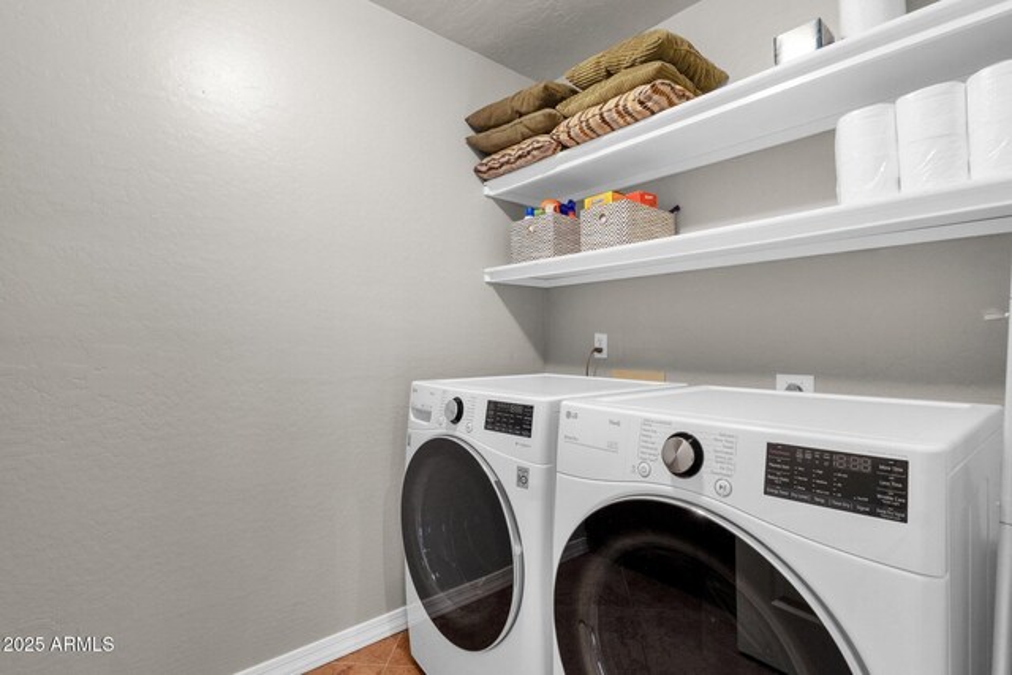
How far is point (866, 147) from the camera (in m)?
0.99
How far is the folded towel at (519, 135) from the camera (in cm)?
172.7
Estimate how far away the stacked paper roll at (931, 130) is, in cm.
90.7
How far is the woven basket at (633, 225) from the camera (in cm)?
152.6
